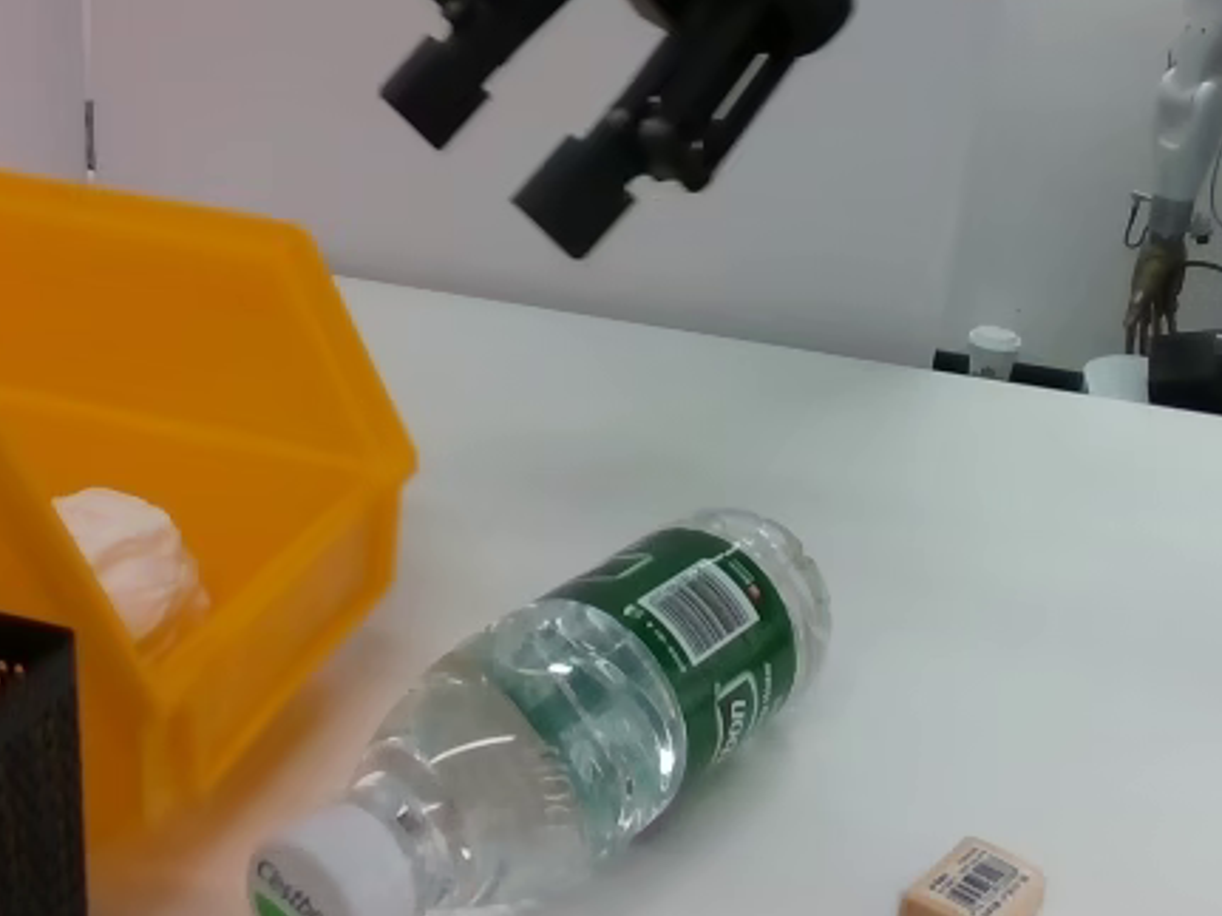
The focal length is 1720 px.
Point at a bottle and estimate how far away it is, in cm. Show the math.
Location: (565, 727)
Edge pixels: (466, 642), (611, 851)
Size in pixels = sqrt((611 - 466)**2 + (851 - 642)**2) = 254 px
Physical size ~ 5.8 cm
Depth = focal length * physical size / size in pixels = 1720 * 5.8 / 254 = 39.3 cm
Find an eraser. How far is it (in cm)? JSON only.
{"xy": [968, 911], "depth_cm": 38.6}
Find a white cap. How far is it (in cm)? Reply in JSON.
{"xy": [333, 891], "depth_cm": 33.2}
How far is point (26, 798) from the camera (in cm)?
27.0
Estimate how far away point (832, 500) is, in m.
0.622
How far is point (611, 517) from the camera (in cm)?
58.8
